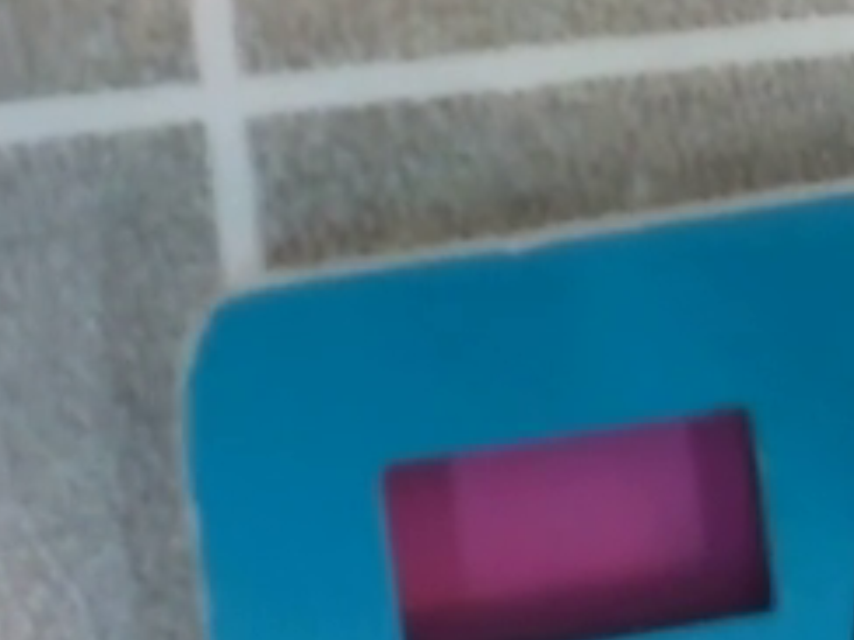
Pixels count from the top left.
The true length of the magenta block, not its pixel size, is 25 mm.
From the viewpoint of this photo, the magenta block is 144 mm away.
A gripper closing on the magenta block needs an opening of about 14 mm.
